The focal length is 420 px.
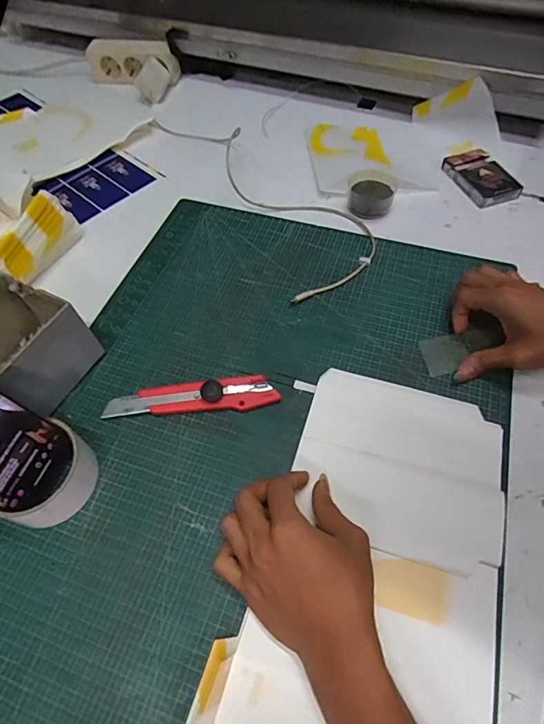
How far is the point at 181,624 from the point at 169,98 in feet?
2.73

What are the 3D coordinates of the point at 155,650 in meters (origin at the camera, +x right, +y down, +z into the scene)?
(-0.086, 0.214, 0.311)

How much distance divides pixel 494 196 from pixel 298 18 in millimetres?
551

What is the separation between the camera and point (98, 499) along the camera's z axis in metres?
0.37

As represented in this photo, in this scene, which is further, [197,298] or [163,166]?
[163,166]

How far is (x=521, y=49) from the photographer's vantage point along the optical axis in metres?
0.65

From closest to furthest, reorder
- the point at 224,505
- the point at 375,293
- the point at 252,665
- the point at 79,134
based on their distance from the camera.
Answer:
the point at 252,665, the point at 224,505, the point at 375,293, the point at 79,134

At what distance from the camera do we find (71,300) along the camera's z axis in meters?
0.49

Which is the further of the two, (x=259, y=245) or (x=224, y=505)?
(x=259, y=245)

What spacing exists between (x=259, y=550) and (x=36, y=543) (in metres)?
0.20

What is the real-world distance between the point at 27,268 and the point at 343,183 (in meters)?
0.41

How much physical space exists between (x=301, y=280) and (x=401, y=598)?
0.34 m

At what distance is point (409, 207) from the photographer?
0.57 m

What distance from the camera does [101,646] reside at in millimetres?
313

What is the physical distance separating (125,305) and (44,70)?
2.348 feet

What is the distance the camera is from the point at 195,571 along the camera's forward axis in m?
0.34

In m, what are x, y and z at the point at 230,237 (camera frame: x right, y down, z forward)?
(-0.054, -0.164, 0.552)

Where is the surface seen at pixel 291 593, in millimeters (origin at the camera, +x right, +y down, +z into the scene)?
(13, 154, 279)

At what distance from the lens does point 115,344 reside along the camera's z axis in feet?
1.52

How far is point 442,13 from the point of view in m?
0.67

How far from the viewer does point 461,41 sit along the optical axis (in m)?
0.67

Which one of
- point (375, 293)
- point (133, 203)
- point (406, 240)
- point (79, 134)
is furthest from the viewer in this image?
point (79, 134)

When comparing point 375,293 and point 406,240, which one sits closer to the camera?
point 375,293
